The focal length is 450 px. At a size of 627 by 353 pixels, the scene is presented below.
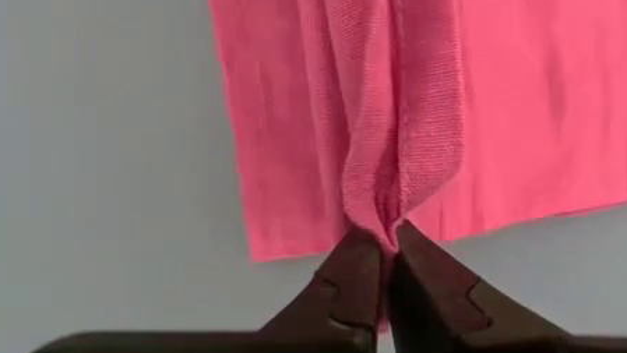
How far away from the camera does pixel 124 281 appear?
193mm

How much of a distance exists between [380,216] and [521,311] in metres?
0.05

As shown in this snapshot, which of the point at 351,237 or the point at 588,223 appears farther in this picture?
the point at 588,223

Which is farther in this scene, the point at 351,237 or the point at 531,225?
the point at 531,225

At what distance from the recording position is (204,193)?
18.5 centimetres

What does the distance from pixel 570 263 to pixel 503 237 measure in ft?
0.10

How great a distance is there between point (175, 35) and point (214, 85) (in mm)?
23

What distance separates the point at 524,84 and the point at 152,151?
14.7 centimetres

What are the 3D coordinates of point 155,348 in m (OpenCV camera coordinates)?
(-0.012, 0.013, 0.037)

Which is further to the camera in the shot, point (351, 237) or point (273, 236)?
point (273, 236)

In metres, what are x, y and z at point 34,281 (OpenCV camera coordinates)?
(-0.114, 0.043, 0.195)

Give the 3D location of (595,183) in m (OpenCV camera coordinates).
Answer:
(0.114, 0.003, 0.175)

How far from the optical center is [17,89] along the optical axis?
18.0 cm

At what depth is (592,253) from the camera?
0.18 m

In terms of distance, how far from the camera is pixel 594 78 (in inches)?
6.63

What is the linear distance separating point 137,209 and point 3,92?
0.219 ft

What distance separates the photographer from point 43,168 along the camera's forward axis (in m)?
0.18

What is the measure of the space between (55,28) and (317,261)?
134 millimetres

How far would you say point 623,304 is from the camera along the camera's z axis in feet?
0.61

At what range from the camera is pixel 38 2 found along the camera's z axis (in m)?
0.17

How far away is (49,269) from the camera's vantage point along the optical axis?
0.19 m
